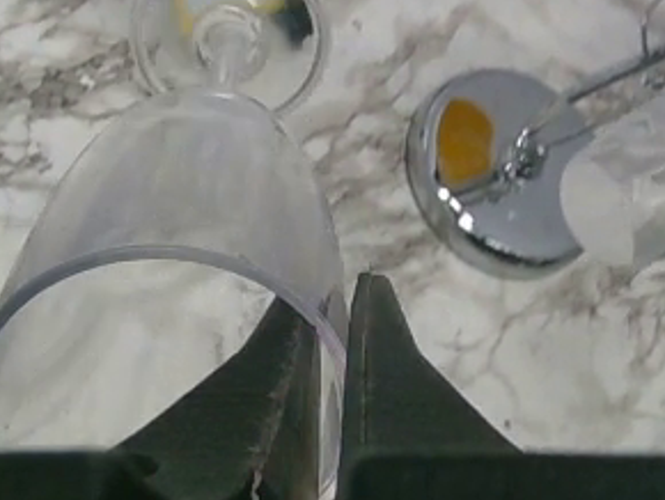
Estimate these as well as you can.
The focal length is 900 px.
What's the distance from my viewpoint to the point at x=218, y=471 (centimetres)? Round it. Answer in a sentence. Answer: The camera is separated from the point at x=218, y=471 by 7 cm.
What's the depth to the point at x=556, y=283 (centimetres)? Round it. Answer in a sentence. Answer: In this image, the depth of the point at x=556, y=283 is roughly 59 cm.
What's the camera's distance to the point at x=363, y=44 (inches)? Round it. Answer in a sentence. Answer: Seen from the camera, the point at x=363, y=44 lies at a depth of 24 in.
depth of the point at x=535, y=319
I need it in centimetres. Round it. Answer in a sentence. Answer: Measured from the camera, the point at x=535, y=319 is 58 cm away.
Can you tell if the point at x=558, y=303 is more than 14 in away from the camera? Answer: yep
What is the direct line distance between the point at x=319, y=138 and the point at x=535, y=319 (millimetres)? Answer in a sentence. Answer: In the real scene, the point at x=319, y=138 and the point at x=535, y=319 are separated by 181 mm, point to point.
